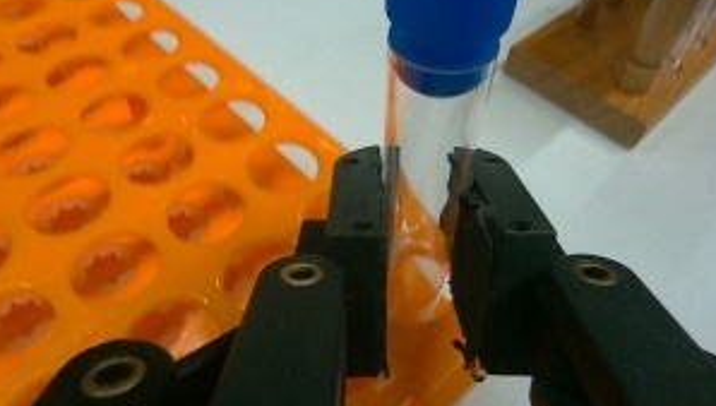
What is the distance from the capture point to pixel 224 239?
0.390 feet

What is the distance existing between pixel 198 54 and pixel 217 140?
0.127ft

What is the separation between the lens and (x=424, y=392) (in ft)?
0.292

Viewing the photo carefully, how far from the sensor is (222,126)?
0.475 feet

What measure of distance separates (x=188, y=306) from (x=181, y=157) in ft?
0.143

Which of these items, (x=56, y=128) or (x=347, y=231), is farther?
(x=56, y=128)

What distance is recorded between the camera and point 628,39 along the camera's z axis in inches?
9.42

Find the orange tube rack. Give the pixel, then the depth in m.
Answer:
(39, 164), 0.131 m

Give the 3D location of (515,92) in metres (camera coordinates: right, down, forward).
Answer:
(0.072, -0.050, 0.233)

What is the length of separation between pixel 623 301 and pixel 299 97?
18.1 cm

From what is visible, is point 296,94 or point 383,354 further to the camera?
point 296,94

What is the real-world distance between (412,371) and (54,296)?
0.074m

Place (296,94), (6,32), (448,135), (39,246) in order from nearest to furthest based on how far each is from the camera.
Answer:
(448,135)
(39,246)
(6,32)
(296,94)

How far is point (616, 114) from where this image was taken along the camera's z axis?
0.688 feet

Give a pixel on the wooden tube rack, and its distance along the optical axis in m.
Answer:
(688, 20), 0.185 m

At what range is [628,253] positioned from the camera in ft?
0.595

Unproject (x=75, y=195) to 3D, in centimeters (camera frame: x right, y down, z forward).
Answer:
(-6.7, -0.2, 12.6)

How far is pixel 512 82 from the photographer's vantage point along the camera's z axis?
238 millimetres

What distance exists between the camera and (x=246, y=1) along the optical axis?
268 millimetres
